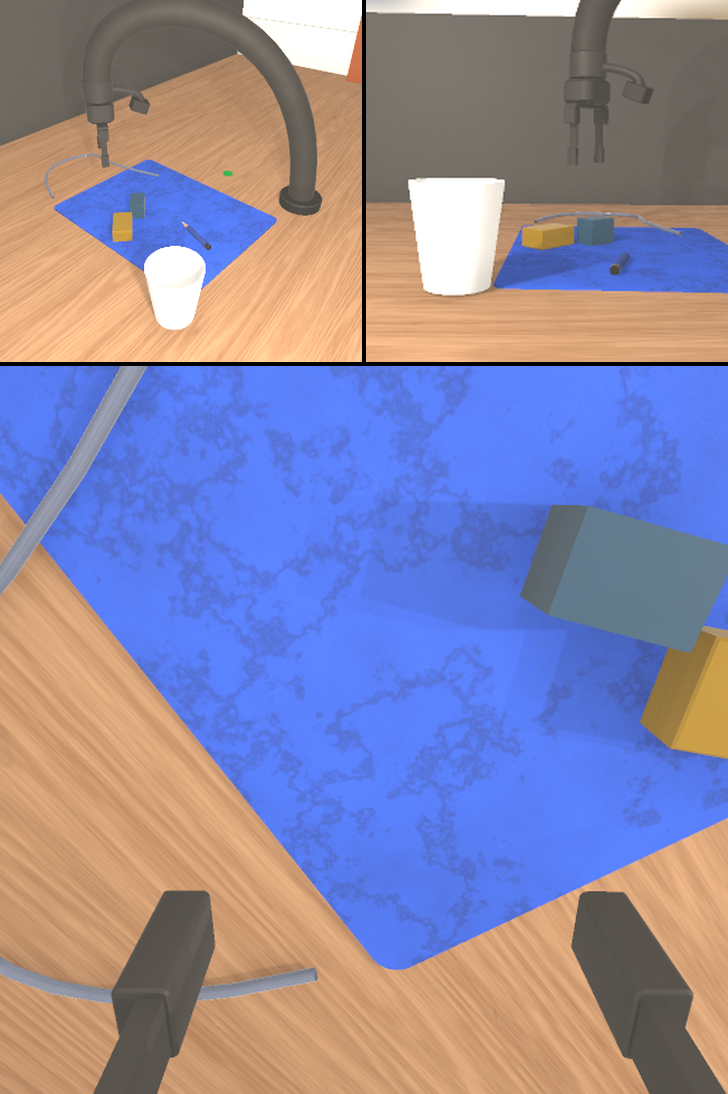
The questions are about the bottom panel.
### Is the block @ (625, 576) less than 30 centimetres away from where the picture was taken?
Yes.

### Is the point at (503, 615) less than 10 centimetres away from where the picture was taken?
No.

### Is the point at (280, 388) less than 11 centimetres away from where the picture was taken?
No.

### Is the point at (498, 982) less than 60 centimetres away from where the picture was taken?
Yes.

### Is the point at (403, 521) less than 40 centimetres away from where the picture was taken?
Yes.

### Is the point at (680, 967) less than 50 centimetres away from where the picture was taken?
Yes.

